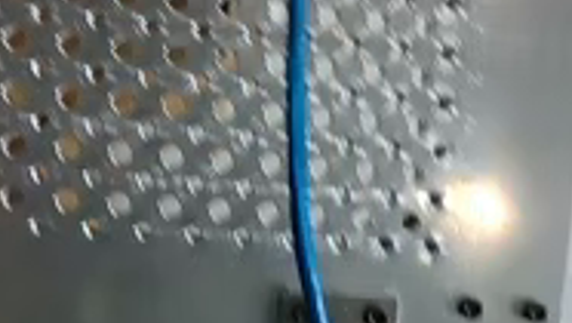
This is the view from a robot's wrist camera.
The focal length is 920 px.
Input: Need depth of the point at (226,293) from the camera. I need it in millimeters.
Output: 382
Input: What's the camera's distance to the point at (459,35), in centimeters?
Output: 38.7
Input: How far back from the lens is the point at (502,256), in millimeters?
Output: 392
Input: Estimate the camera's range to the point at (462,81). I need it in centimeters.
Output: 38.7
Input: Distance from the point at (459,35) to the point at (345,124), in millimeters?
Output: 60
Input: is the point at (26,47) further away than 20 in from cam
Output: No
